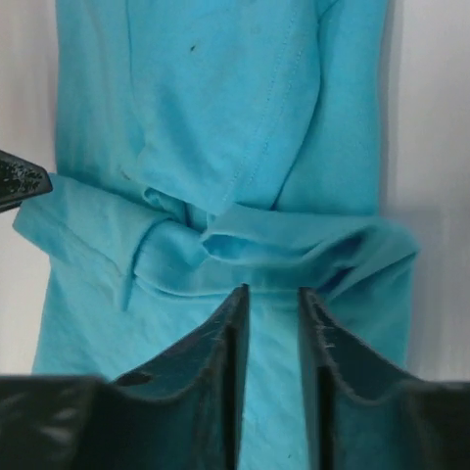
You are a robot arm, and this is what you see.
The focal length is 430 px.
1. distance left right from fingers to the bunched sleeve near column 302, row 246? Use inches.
It comes to 0.4 inches right.
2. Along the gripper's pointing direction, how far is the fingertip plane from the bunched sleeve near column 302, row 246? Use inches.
About 0.9 inches, forward only.
